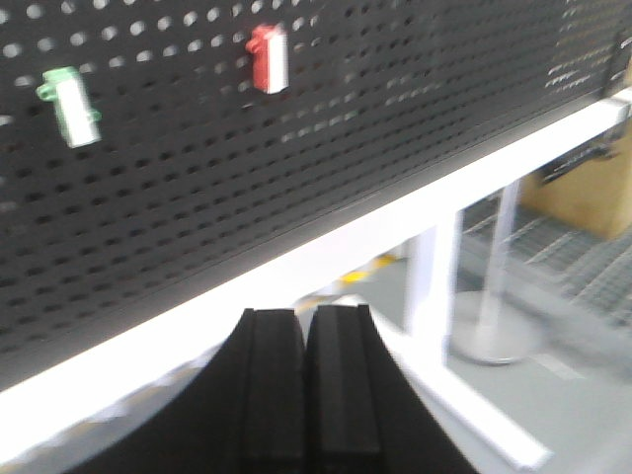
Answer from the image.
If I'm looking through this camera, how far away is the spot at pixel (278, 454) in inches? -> 2.6 in
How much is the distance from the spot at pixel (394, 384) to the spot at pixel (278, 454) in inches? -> 1.0 in
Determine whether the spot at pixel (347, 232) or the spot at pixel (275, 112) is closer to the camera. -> the spot at pixel (275, 112)
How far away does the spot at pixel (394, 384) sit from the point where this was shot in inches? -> 3.2 in
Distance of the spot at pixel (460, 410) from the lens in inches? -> 47.5 in
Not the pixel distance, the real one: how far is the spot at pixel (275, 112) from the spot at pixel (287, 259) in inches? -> 5.4 in
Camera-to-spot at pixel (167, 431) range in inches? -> 2.7 in
